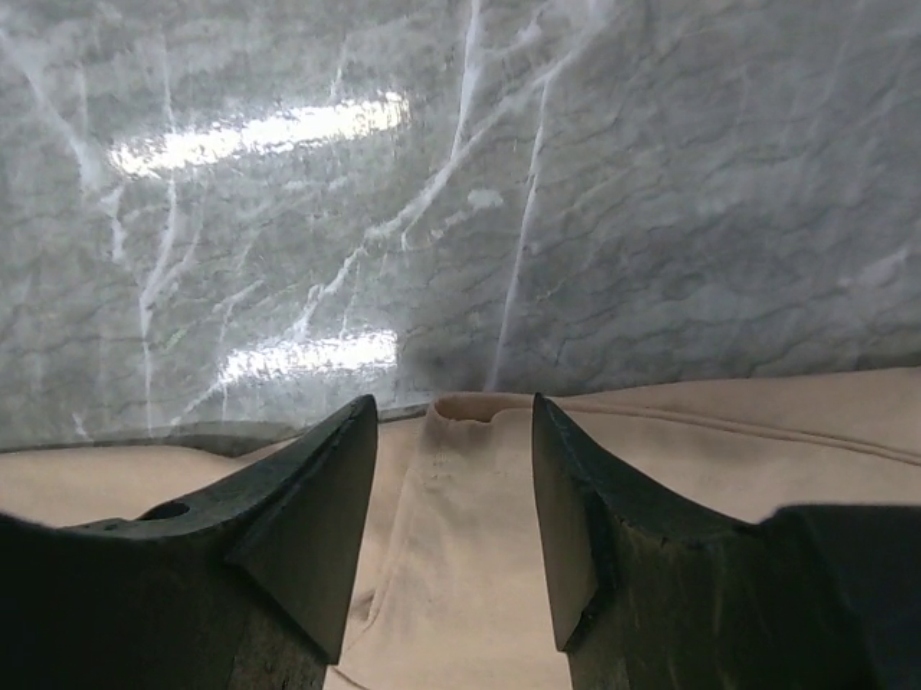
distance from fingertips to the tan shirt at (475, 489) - 3.2cm.
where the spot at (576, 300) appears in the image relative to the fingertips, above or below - Above.
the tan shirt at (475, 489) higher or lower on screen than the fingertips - Lower.
